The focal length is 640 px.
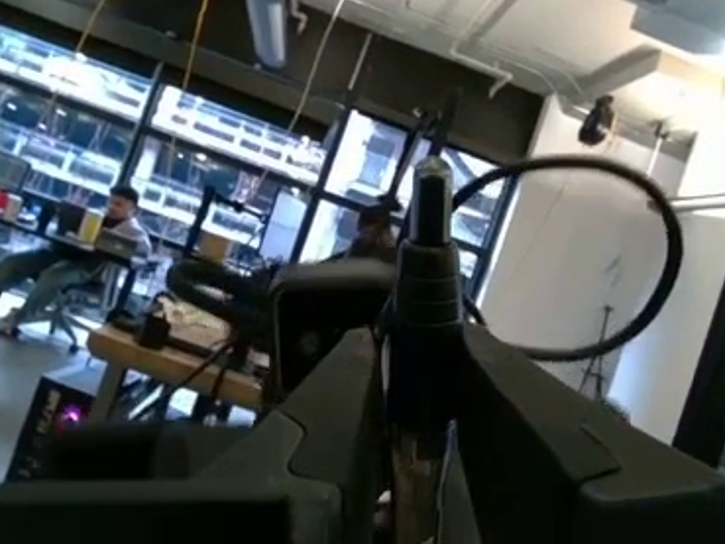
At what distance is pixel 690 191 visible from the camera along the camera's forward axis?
4.225 metres

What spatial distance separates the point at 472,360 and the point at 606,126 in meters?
4.826

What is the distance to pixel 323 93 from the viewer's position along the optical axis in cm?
451.2

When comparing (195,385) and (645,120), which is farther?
(645,120)

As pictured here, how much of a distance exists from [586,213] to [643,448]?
4887 millimetres

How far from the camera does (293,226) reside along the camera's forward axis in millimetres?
4530

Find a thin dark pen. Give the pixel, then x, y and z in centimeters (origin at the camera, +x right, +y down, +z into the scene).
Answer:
(421, 260), at (0.9, -0.2, 9.5)

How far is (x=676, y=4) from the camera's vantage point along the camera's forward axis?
2490mm

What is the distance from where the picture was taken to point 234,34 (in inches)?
170.99

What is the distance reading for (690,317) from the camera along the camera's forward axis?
4109 millimetres

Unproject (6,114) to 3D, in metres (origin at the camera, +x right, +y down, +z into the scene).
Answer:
(-2.436, -1.078, 4.265)

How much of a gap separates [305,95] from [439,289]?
4.593 m

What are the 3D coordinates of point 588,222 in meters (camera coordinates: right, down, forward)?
(1.652, -0.363, 4.663)

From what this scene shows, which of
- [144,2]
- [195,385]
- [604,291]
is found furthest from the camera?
[604,291]

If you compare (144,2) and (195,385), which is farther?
(144,2)

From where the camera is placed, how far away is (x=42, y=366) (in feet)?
12.133

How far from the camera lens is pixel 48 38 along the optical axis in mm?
4269

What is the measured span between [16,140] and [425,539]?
4890mm
